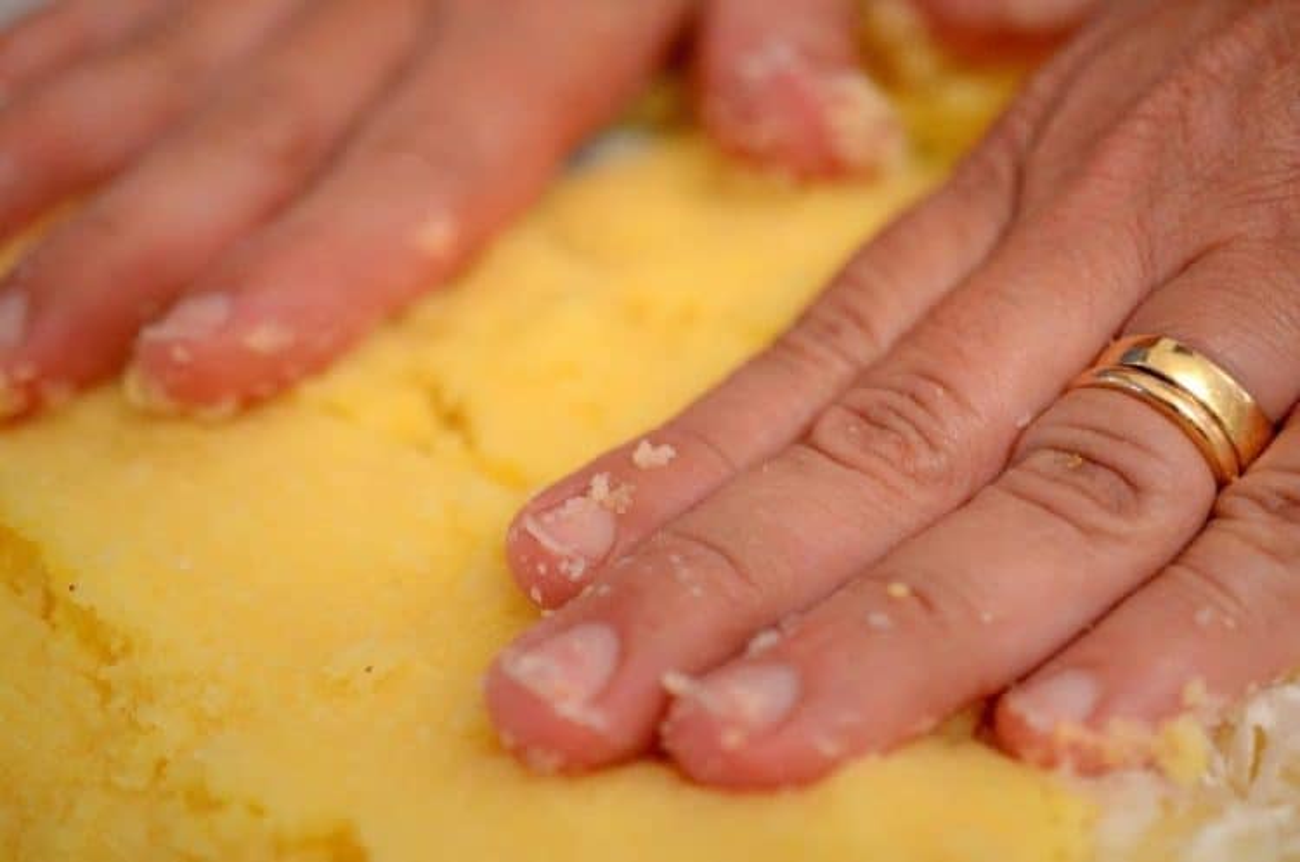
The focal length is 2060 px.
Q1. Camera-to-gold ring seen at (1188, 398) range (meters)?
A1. 0.224

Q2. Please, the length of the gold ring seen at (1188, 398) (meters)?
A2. 0.020

